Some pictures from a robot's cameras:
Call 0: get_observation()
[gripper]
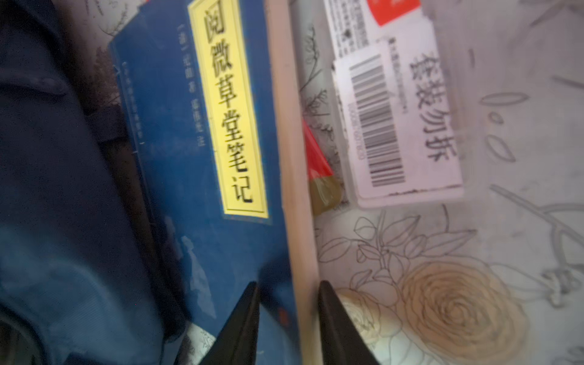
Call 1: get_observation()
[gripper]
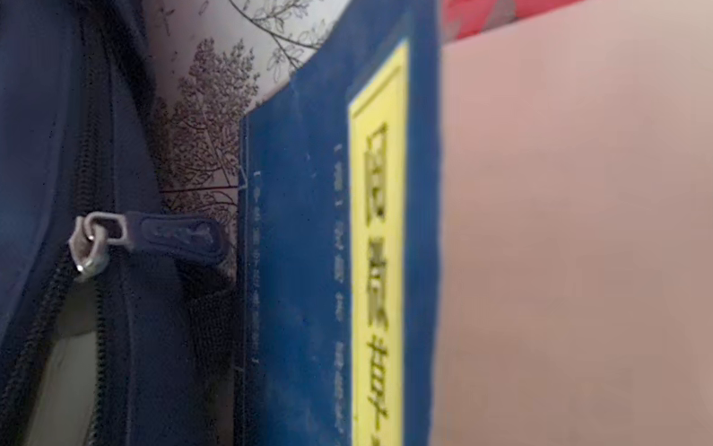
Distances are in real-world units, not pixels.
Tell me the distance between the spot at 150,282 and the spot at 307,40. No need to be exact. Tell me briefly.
Just about 8 cm.
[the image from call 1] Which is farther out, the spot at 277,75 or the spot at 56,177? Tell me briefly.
It's the spot at 277,75.
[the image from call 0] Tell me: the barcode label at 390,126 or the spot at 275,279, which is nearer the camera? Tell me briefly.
That would be the barcode label at 390,126.
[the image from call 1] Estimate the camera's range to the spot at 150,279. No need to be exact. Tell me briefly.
It's roughly 15 cm from the lens.
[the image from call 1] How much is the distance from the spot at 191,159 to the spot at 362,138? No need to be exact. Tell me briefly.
My estimate is 15 cm.
